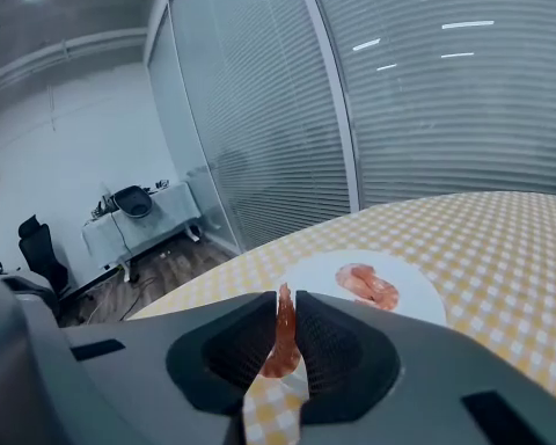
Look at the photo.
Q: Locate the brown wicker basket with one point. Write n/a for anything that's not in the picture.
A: n/a
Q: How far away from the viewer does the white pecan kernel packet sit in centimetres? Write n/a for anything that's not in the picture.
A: n/a
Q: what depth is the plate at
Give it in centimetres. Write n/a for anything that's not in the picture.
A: Looks like 12.8 cm.
